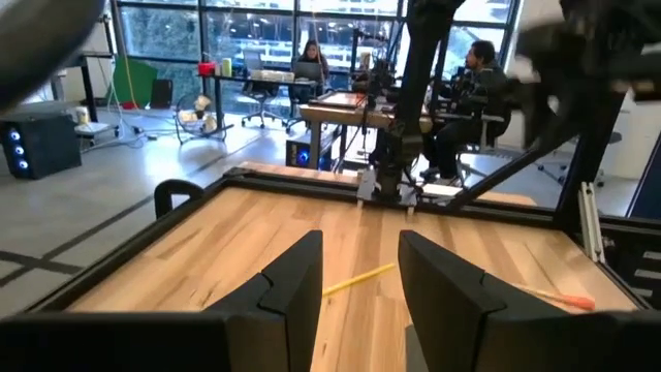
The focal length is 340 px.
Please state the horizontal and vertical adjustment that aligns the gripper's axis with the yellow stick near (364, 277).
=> 3.5 cm to the right, 23.4 cm down
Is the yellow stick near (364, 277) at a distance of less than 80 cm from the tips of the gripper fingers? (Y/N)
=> Y
